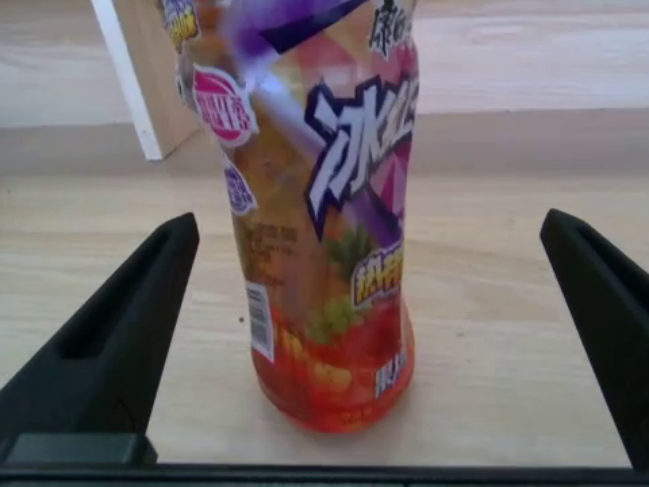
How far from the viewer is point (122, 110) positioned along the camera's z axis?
0.54m

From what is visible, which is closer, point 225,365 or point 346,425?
point 346,425

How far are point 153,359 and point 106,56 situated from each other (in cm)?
50.8

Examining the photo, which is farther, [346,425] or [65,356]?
[346,425]

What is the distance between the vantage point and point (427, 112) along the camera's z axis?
18.21 inches

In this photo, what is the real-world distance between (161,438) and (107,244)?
0.587ft

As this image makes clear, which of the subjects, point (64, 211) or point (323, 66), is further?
point (64, 211)

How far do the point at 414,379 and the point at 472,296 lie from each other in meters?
0.06

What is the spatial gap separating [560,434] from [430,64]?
36.6 cm

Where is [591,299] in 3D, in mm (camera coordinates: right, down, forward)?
(61, 13, 98)

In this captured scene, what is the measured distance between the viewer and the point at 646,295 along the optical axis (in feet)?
0.29

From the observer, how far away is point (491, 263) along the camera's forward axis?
0.26 meters

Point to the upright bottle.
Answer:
[322,311]

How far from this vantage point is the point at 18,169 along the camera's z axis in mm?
467

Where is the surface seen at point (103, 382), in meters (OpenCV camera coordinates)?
(-0.037, 0.023, 0.075)

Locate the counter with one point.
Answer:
(560, 353)

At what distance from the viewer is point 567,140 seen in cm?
38.5

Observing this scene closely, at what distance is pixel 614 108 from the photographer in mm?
433

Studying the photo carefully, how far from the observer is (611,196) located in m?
0.30
